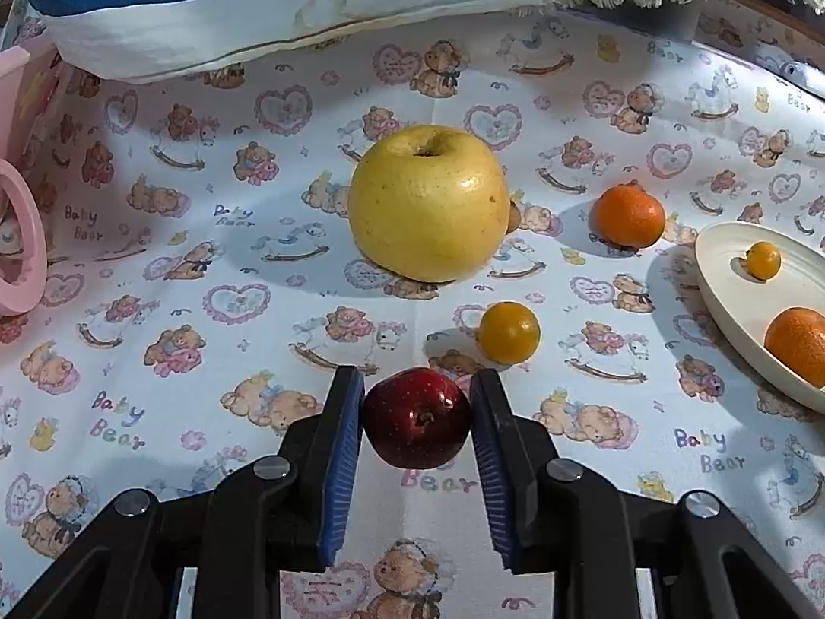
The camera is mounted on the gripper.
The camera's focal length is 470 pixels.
With y measured upward from the image's bottom edge, which of the dark red fruit @ <418, 416> or the big yellow apple @ <429, 213> comes first when sorting by y descending?
(A) the dark red fruit
(B) the big yellow apple
(B)
In a depth map coloured red for near and blue for far, would the big yellow apple @ <429, 213> be bluer than the dark red fruit @ <418, 416>?
(A) yes
(B) no
(A)
Suppose the length of the dark red fruit @ <418, 416> minus the length of the big yellow apple @ <429, 213> came out above zero. Must something have gone wrong?
(A) yes
(B) no
(A)
Someone says the big yellow apple @ <429, 213> is farther from the camera than the dark red fruit @ <418, 416>. Are they right?
(A) no
(B) yes
(B)
Set down on a tray, which would leave more free space on it, the dark red fruit @ <418, 416> or the big yellow apple @ <429, 213>?
(A) the big yellow apple
(B) the dark red fruit
(B)
